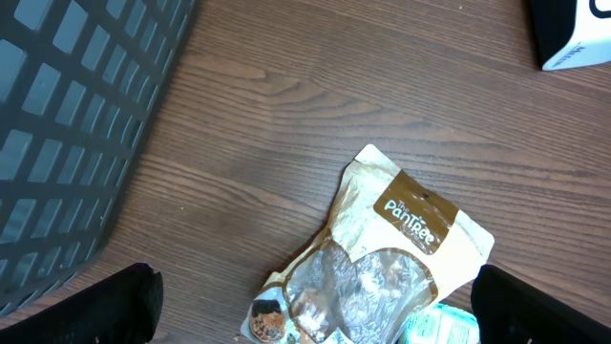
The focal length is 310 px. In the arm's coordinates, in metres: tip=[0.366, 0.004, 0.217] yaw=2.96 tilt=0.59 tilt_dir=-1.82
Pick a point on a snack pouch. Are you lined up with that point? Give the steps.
Snack pouch: at (399, 247)
Spot straight below the gripper: (295, 234)
Gap right in the image ~ 0.096 m
Gap up in the image ~ -0.010 m
Image right, in the arm's axes = (cos(yaw), sin(yaw)) = (cos(2.96), sin(2.96)) = (-0.984, 0.181)
Image up, in the arm's axes = (-sin(yaw), cos(yaw)) = (-0.181, -0.984)
Move = gap right * image right + gap up * image up = 0.096 * (-0.984, 0.181) + (-0.010) * (-0.181, -0.984) = (-0.093, 0.027) m
New position = tip + move = (0.366, 0.004) + (-0.093, 0.027) = (0.273, 0.031) m
Distance to move = sqrt((-0.093)**2 + 0.027**2) = 0.097 m
Lined up (within 0.02 m)? 0.097 >= 0.02, so no
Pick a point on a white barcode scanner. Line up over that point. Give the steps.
White barcode scanner: at (571, 22)
Spot straight below the gripper: (295, 234)
Gap right in the image ~ 0.260 m
Gap up in the image ~ 0.205 m
Image right, in the arm's axes = (cos(yaw), sin(yaw)) = (cos(2.96), sin(2.96)) = (-0.984, 0.181)
Image up, in the arm's axes = (-sin(yaw), cos(yaw)) = (-0.181, -0.984)
Move = gap right * image right + gap up * image up = 0.260 * (-0.984, 0.181) + 0.205 * (-0.181, -0.984) = (-0.293, -0.155) m
New position = tip + move = (0.366, 0.004) + (-0.293, -0.155) = (0.073, -0.151) m
Distance to move = sqrt((-0.293)**2 + (-0.155)**2) = 0.331 m
Lined up before moving (within 0.02 m)? 0.331 >= 0.02, so no
